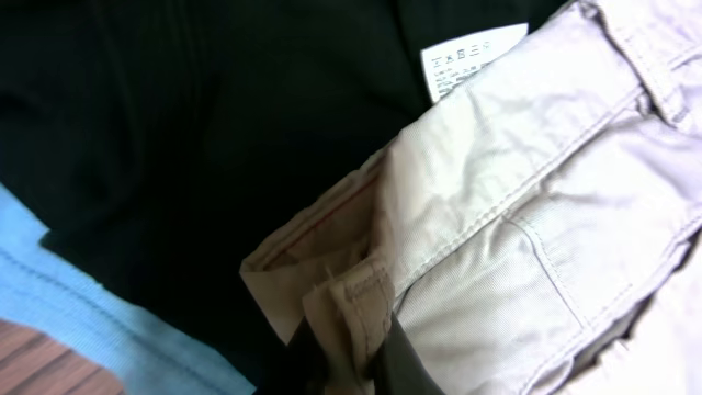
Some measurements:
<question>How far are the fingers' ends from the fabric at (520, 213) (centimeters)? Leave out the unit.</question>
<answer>6.0</answer>
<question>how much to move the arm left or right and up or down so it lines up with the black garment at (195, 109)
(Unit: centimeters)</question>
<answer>left by 4.0, up by 5.3</answer>
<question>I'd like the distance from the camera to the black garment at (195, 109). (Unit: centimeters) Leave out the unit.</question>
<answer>9.4</answer>
